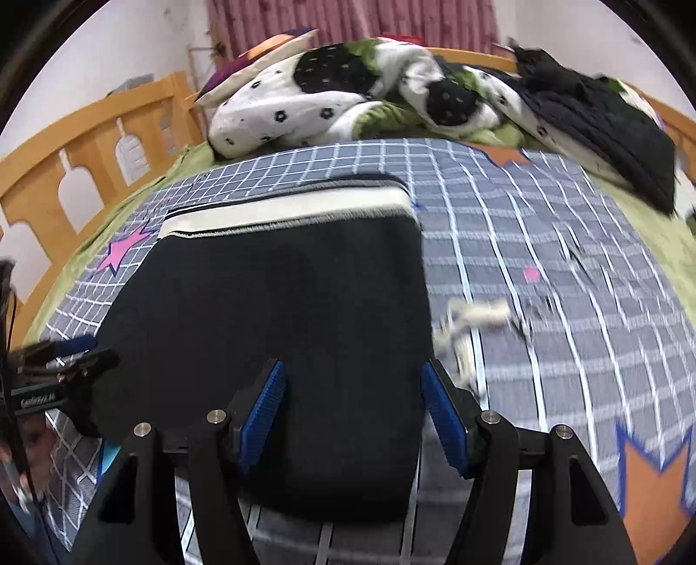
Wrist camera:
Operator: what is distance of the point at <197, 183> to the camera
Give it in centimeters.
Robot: Its depth is about 48 centimeters.
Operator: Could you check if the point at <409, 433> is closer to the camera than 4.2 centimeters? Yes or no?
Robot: no
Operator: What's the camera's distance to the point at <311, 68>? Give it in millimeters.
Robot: That's 389 millimeters.
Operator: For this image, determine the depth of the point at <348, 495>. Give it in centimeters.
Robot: 9 centimeters.
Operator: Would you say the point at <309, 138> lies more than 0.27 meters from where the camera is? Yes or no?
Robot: yes
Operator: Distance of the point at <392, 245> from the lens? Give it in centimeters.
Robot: The depth is 16 centimeters.
